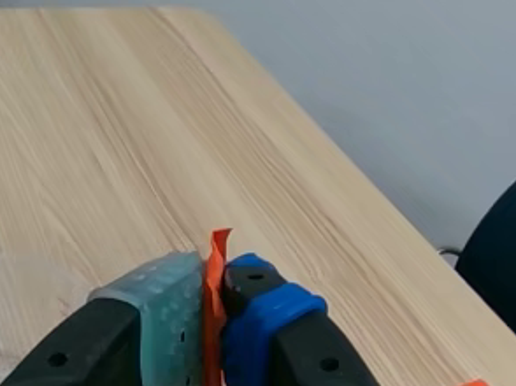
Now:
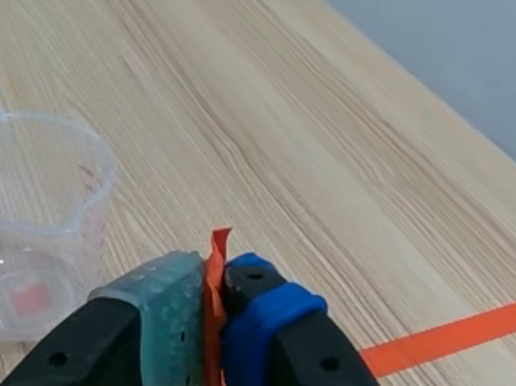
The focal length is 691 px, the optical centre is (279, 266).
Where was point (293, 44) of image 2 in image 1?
[249, 133]
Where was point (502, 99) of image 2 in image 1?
[446, 158]
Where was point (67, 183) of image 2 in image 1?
[45, 306]
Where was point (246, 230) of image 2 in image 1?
hidden
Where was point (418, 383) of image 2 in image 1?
out of view
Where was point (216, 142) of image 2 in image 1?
[176, 242]
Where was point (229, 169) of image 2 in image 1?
hidden
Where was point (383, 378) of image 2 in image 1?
out of view
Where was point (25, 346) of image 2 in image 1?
out of view
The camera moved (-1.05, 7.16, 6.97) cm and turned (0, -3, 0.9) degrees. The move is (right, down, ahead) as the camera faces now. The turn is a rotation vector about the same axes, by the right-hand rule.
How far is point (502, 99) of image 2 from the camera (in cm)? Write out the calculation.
Match in image 1: (446, 158)
Lens distortion: small
With the camera's turn undone = (446, 158) rotated by (0, 3, -0.9) degrees = (483, 154)
Parallax in y = 154 - 99 = 55 px
Pixels from centre = 154 - 266 = -112 px
Depth = (focal length * move down - pixels from centre * move ahead) / parallax = (691 * 7.16 - (-112) * 6.97) / 55 = (4947.56 - (-780.64)) / 55 = 5728.2 / 55 = 104.1 cm
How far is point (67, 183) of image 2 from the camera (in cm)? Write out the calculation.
Match in image 1: (45, 306)
Lens distortion: small
With the camera's turn undone = (45, 306) rotated by (0, 3, -0.9) degrees = (85, 309)
Parallax in y = 309 - 183 = 126 px
Pixels from centre = 309 - 266 = 43 px
Depth = (focal length * move down - pixels from centre * move ahead) / parallax = (691 * 7.16 - 43 * 6.97) / 126 = (4947.56 - 299.71) / 126 = 4647.85 / 126 = 36.9 cm
